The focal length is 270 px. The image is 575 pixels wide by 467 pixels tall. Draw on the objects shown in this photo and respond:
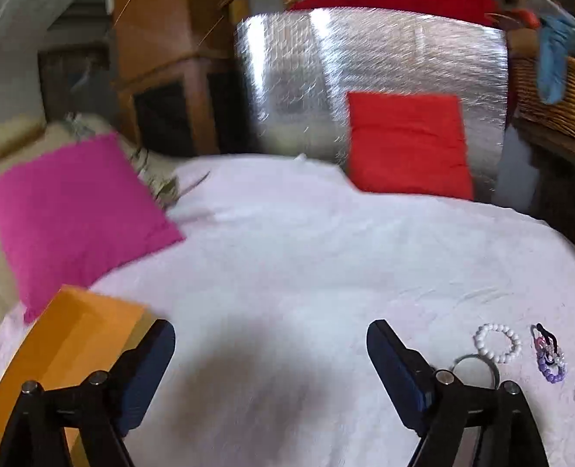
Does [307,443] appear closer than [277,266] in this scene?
Yes

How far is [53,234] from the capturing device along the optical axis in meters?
0.355

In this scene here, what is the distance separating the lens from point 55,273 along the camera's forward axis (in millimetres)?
345

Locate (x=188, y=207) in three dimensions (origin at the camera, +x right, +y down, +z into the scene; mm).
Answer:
(-239, -64, 615)

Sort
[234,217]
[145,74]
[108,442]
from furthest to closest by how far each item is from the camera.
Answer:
[145,74], [234,217], [108,442]

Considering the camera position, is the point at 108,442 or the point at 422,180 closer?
the point at 108,442

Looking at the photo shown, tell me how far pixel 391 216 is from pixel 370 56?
0.634 metres

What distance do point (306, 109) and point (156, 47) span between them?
0.616 meters

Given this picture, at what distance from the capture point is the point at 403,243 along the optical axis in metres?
0.431

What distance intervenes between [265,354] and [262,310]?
0.231 ft

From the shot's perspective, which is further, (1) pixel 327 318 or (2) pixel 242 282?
(2) pixel 242 282

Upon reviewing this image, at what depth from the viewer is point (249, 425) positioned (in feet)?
0.646

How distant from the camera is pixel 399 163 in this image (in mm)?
724

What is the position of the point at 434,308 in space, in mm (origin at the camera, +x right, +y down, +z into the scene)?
(191, 92, 295)

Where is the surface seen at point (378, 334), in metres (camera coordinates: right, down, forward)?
(0.039, 0.041, 0.101)

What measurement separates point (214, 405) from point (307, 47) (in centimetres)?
103.2

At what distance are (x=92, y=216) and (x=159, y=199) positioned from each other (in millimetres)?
183

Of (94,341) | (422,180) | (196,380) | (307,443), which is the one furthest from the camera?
(422,180)

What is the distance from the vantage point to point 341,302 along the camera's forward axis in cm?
32.6

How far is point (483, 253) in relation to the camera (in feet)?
1.258

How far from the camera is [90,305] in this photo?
0.303 meters

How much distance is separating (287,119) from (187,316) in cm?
86.1

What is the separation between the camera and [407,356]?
8.1 cm
